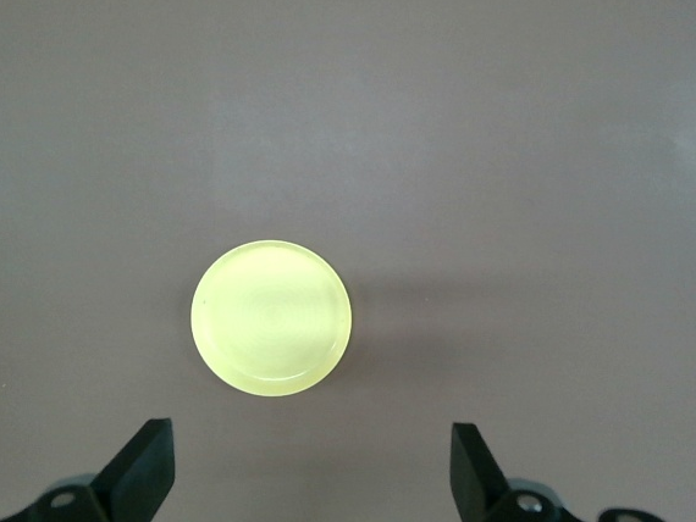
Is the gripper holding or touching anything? No, the gripper's fingers are open and nothing is between them.
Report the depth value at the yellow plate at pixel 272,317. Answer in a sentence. From where the picture was taken, the yellow plate at pixel 272,317 is about 0.562 m away.
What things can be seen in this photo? A round yellow-green plate on a plain grey surface, and two black gripper fingers at the bottom edge.
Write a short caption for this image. A robot gripper's view of a pale yellow-green plate on a bare grey surface.
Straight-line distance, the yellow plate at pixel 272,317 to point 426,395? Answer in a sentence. Taking depth into account, the yellow plate at pixel 272,317 and point 426,395 are 0.211 m apart.
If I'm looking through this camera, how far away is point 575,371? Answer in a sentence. The distance between the lens and point 575,371 is 0.583 m.
